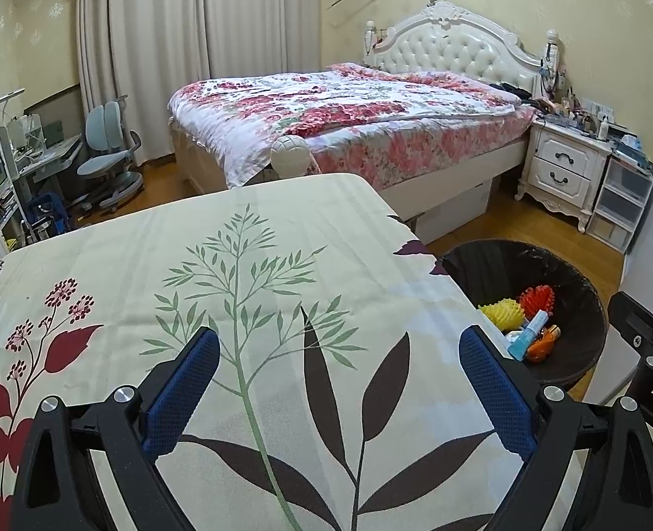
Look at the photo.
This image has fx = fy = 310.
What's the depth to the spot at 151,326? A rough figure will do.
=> Along the camera's viewing axis, the spot at 151,326 is 24 cm out.
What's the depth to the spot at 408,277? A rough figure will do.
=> Along the camera's viewing axis, the spot at 408,277 is 29 cm out.
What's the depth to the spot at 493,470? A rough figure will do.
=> Along the camera's viewing axis, the spot at 493,470 is 14 cm out.
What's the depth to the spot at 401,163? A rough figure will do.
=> Along the camera's viewing axis, the spot at 401,163 is 92 cm out.
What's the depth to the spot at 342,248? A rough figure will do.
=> Along the camera's viewing axis, the spot at 342,248 is 33 cm out.
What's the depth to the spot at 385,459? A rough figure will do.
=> Along the camera's viewing axis, the spot at 385,459 is 16 cm out.
